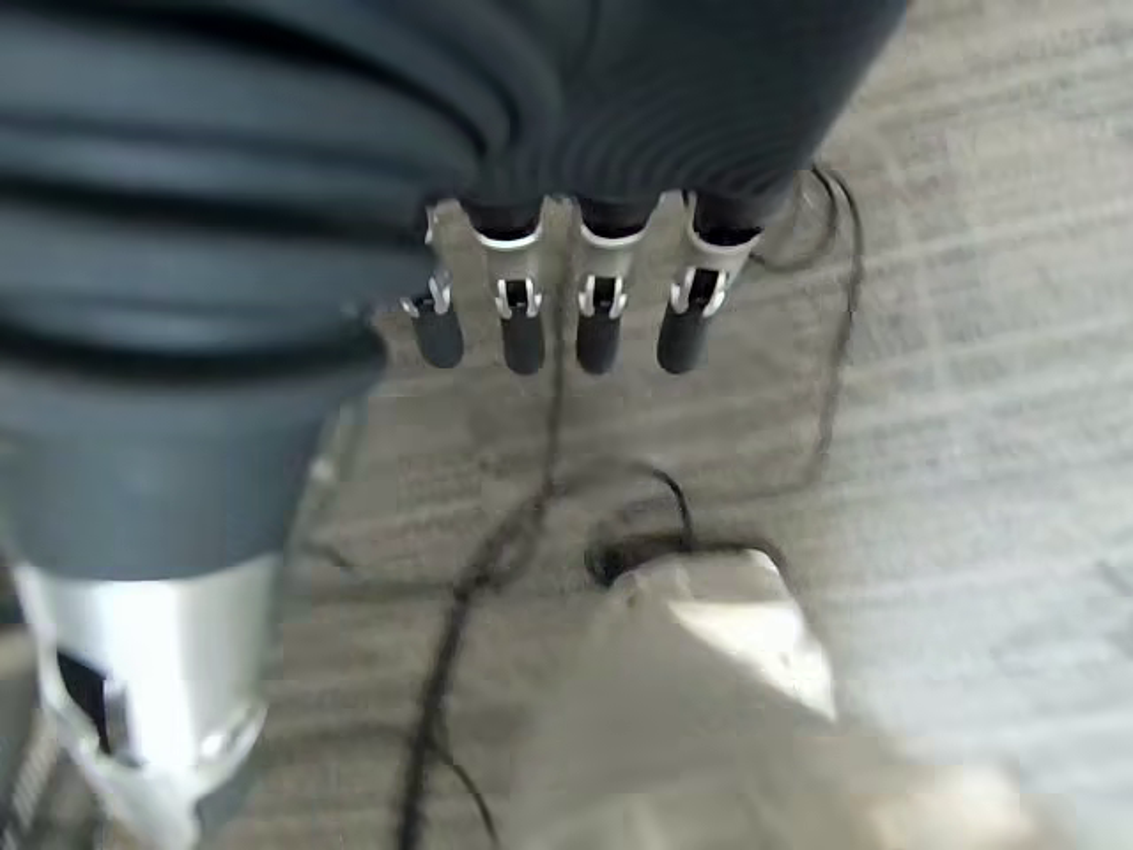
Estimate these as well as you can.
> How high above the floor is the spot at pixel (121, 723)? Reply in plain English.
Measured up from the floor, the spot at pixel (121, 723) is at 0.541 m.
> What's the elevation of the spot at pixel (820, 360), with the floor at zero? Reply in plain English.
Relative to the floor, the height of the spot at pixel (820, 360) is 0.000 m.
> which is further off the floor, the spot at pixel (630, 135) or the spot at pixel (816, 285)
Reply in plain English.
Of the spot at pixel (630, 135) and the spot at pixel (816, 285), the spot at pixel (630, 135) is higher.
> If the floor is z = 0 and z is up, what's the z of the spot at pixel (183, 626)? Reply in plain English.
The spot at pixel (183, 626) is 0.542 m above the floor.
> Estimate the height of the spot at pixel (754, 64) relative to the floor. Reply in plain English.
Relative to the floor, the height of the spot at pixel (754, 64) is 0.533 m.
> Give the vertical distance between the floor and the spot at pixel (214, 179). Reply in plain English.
The spot at pixel (214, 179) is 0.559 m above the floor.
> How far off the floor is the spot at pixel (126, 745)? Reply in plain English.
Relative to the floor, the height of the spot at pixel (126, 745) is 0.538 m.
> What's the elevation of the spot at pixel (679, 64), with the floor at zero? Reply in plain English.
Measured up from the floor, the spot at pixel (679, 64) is at 0.537 m.
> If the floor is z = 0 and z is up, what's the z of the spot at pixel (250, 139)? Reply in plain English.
The spot at pixel (250, 139) is 0.560 m above the floor.
